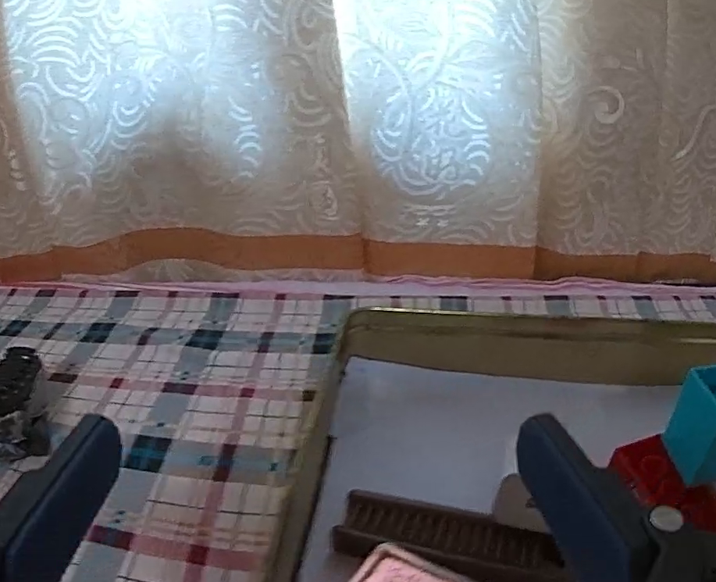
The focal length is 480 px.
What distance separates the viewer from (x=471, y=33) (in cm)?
28.3

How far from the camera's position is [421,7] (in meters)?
0.278

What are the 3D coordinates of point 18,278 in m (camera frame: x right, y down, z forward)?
(-0.325, -0.011, 0.375)

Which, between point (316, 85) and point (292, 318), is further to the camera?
point (292, 318)

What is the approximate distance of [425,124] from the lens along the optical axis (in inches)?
12.70

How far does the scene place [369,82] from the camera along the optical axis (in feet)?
1.031

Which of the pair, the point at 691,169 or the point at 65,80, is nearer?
the point at 65,80

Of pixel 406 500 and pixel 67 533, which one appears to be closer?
pixel 67 533

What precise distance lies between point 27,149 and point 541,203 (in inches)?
16.69

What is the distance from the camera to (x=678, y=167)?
335 millimetres

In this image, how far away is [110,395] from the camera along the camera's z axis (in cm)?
25.3

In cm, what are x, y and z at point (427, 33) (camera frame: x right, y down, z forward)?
(5.0, -17.3, 28.8)

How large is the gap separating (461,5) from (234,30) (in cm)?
15.7

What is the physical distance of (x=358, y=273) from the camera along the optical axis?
38.5cm

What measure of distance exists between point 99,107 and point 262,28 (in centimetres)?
15.4

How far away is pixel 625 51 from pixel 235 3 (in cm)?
29.1

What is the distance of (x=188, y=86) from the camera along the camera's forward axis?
1.082ft
